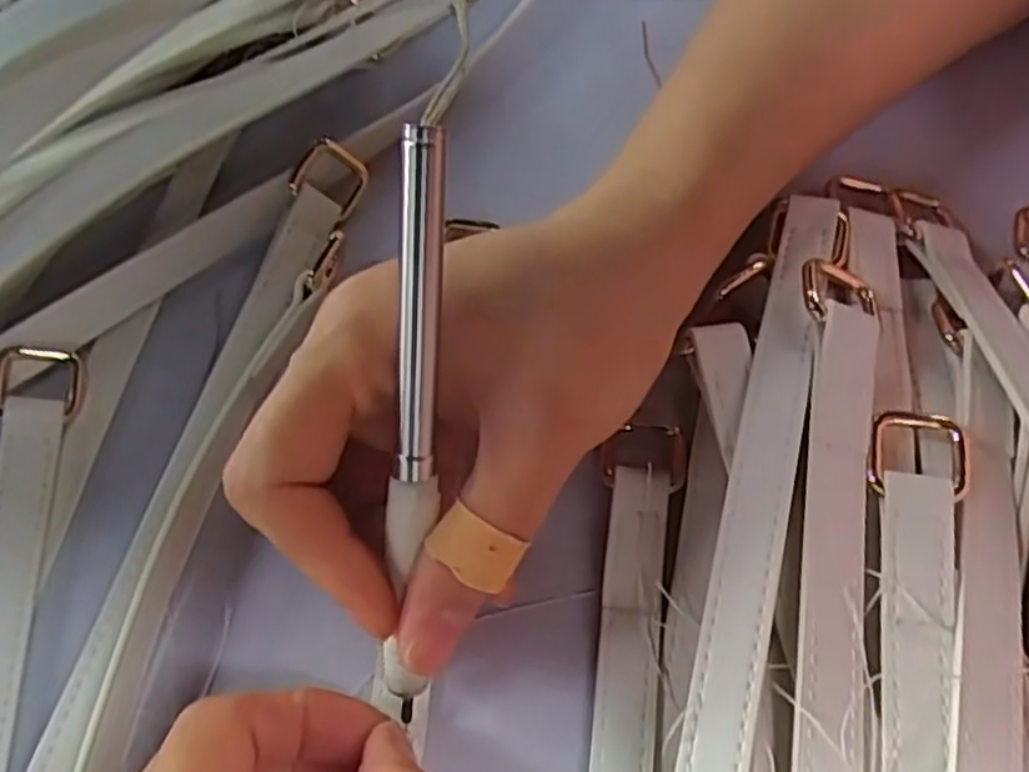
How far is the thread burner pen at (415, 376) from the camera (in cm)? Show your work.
Edge pixels: (423, 126), (408, 699)
Real size across the view ≈ 12.1 cm
Apparent size = √((423 - 408)² + (699 - 126)²) = 573 px
Focal length ≈ 810 px
Distance from the camera = focal length × real size / apparent size = 810 × 12.1 / 573 = 17.1 cm
